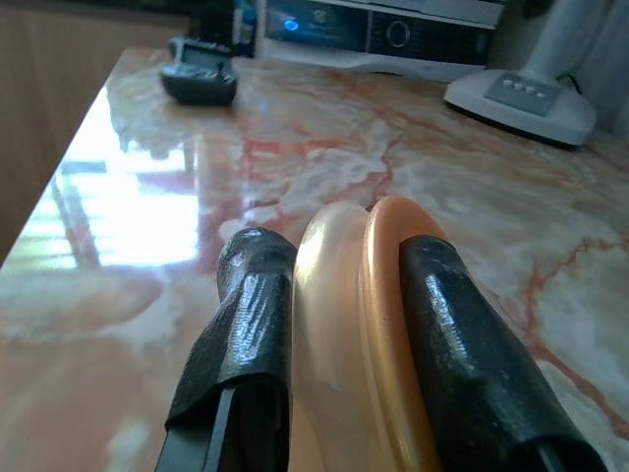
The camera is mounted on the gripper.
Question: Which is at less depth: the container seen at column 360, row 324 or the spot at pixel column 344, row 156?
Answer: The closer one is the container seen at column 360, row 324.

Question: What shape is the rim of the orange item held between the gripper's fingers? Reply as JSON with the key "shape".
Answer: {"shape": "round"}

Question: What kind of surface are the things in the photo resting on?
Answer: They are on a glossy, marble-patterned tabletop with reddish veins.

Question: how far away is the spot at pixel column 385, row 295 from the camera in this shot
Answer: 2.9 inches.

Question: the depth at the spot at pixel column 258, row 138?
Answer: It's roughly 17.7 inches from the lens.

Question: Who's farther from the camera here, the spot at pixel column 158, row 441 or the spot at pixel column 526, row 330?
Answer: The spot at pixel column 526, row 330 lies farther out.

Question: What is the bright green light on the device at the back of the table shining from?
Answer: The light is blue, not green; it's on the device's dark front panel.

